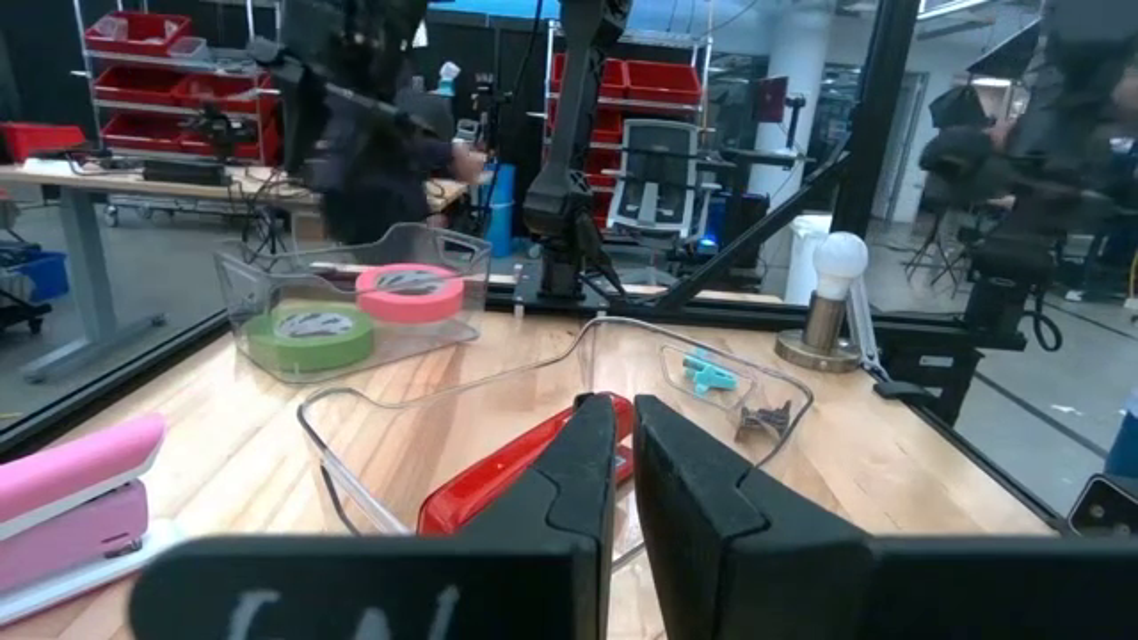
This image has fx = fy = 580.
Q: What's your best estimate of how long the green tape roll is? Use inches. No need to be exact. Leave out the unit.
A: 4
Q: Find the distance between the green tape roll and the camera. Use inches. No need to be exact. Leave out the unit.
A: 22
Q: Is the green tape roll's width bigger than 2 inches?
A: Yes
